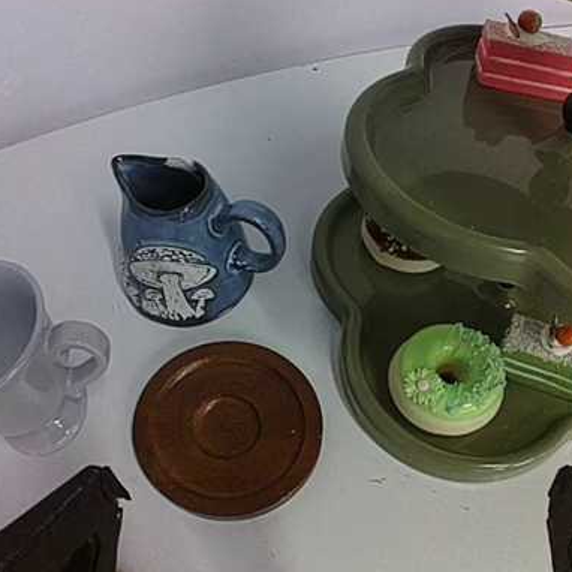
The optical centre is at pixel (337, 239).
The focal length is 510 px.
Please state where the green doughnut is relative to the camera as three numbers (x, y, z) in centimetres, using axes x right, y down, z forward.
(6.6, 7.9, 29.2)

